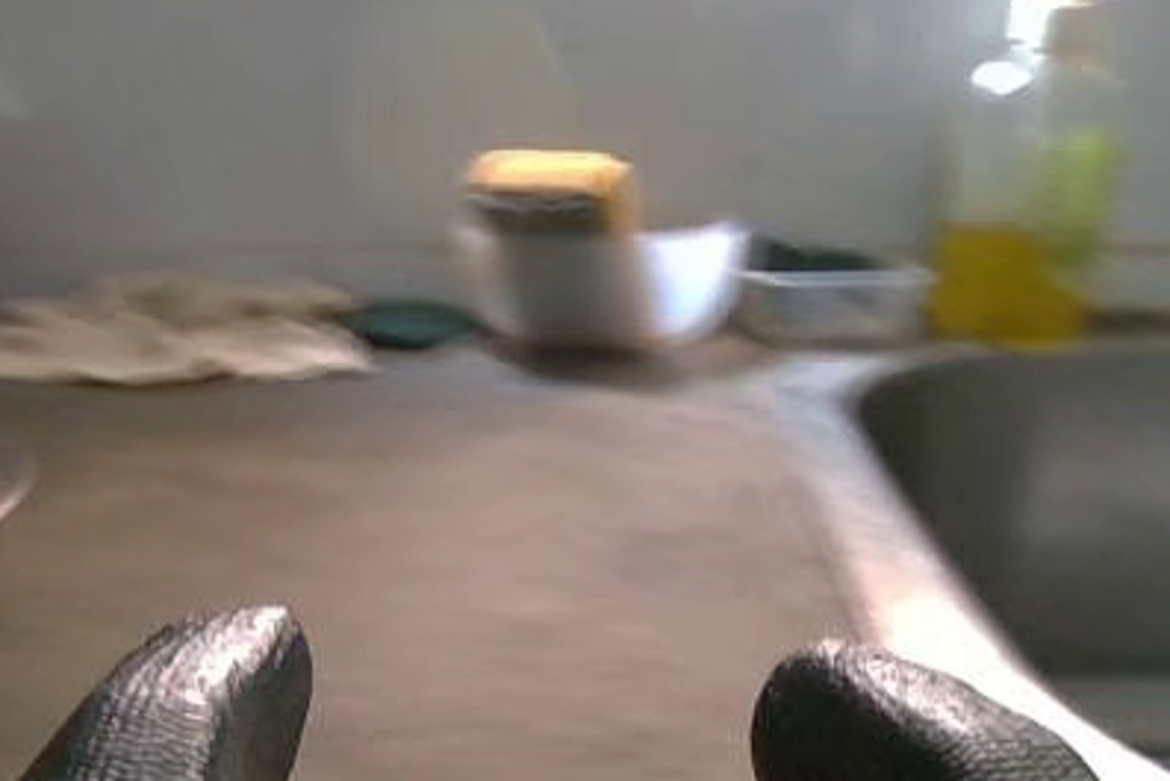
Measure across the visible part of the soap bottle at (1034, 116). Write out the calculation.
True size ~ 6.7 cm
Endpoints: (962, 108), (1117, 127)
Apparent size = sqrt((1117 - 962)**2 + (127 - 108)**2) = 156 px
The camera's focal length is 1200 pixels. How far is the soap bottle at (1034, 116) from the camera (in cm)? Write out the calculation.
Depth = focal length * true size / apparent size = 1200 * 6.7 / 156 = 51.5 cm
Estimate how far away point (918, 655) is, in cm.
25.8
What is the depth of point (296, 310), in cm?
62.6
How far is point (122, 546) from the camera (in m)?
0.337
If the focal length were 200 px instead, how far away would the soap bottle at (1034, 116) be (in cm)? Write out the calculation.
Depth = focal length * true size / apparent size = 200 * 6.7 / 156 = 8.6 cm
